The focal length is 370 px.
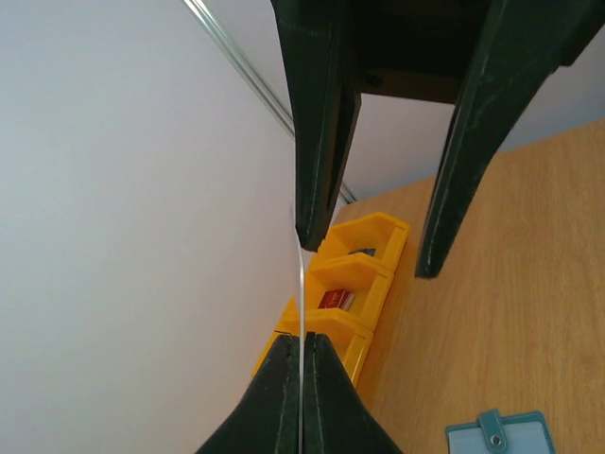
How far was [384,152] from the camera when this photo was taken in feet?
3.015

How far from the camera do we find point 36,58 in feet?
1.967

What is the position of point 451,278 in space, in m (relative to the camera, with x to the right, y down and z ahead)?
(0.242, 0.087, 0.588)

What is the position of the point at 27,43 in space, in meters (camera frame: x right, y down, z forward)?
(-0.441, -0.294, 0.595)

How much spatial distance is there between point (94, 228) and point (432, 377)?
56.1 centimetres

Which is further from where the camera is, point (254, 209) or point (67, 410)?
point (254, 209)

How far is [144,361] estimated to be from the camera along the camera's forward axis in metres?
0.612

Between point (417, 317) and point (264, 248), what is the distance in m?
0.381

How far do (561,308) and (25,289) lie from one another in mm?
711

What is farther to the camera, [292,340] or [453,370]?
[453,370]

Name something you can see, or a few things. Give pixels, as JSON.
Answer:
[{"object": "credit card", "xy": [301, 284]}]

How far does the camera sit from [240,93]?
892 millimetres

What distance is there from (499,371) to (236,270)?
50.6 centimetres

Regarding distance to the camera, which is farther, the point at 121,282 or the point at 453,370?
the point at 121,282

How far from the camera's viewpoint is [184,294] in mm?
686

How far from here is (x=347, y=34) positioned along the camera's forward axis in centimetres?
10.3

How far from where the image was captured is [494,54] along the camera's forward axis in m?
0.085

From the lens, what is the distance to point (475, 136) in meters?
0.089
